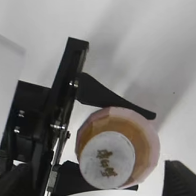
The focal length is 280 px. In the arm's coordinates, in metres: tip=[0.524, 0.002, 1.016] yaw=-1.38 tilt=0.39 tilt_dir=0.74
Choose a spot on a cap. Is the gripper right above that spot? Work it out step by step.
Cap: pixel (107, 158)
Going straight down, the gripper lands at: (106, 170)
Gap right in the image ≈ 0.000 m
Gap up in the image ≈ 0.006 m
Image right, in the arm's axes = (cos(yaw), sin(yaw)) = (cos(-1.38), sin(-1.38)) = (0.190, -0.982)
Image up, in the arm's axes = (-sin(yaw), cos(yaw)) = (0.982, 0.190)
Move = gap right · image right + gap up · image up = 0.000 · (0.190, -0.982) + 0.006 · (0.982, 0.190) = (0.006, 0.001) m
New position = tip + move = (0.524, 0.002) + (0.006, 0.001) = (0.530, 0.003) m
Distance to move = √(0.006² + 0.001²) = 0.006 m
Lined up (within 0.02 m)? 0.006 < 0.02, so yes
